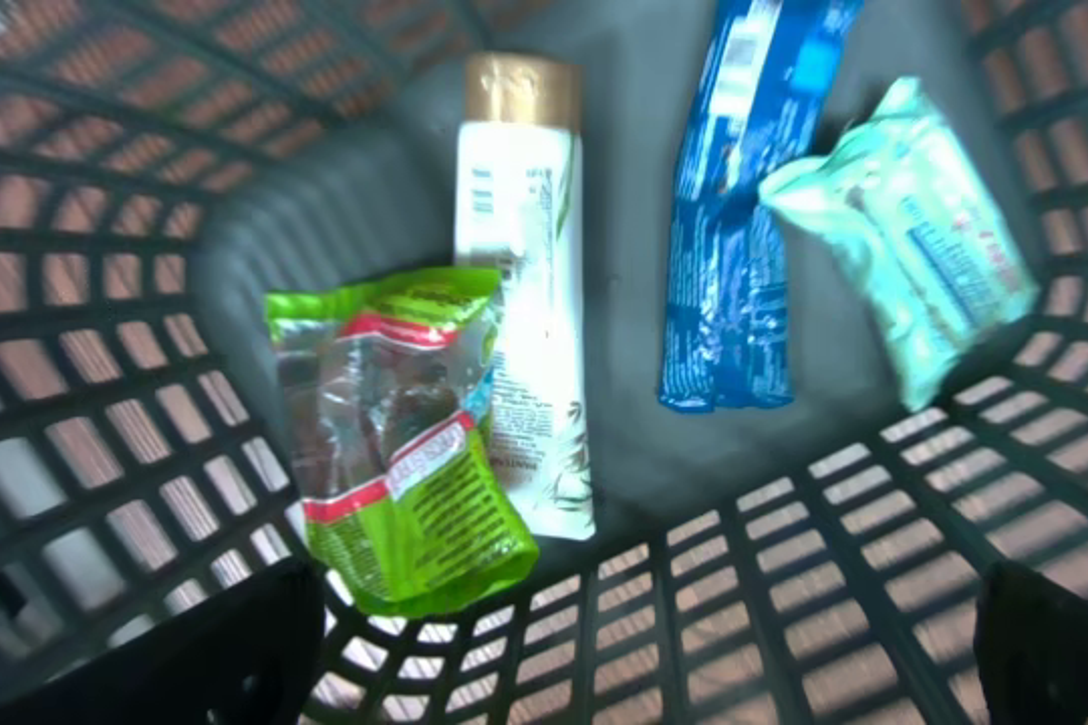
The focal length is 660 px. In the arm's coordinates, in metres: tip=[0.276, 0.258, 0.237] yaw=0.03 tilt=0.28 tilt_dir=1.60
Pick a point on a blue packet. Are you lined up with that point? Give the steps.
Blue packet: pixel (780, 39)
Going straight down, the gripper lands at: (640, 356)
Error right in the picture ≈ 0.055 m
Error up in the picture ≈ 0.133 m
Picture right, in the arm's axes = (cos(yaw), sin(yaw)) = (cos(0.03), sin(0.03)) = (1.000, 0.030)
Picture up, in the arm's axes = (-sin(yaw), cos(yaw)) = (-0.030, 1.000)
Move = error right × picture right + error up × picture up = 0.055 × (1.000, 0.030) + 0.133 × (-0.030, 1.000) = (0.051, 0.135) m
New position = tip + move = (0.276, 0.258) + (0.051, 0.135) = (0.327, 0.393) m
Length of the move = √(0.051² + 0.135²) = 0.144 m
Lined up (within 0.02 m)? 0.144 ≥ 0.02, so no
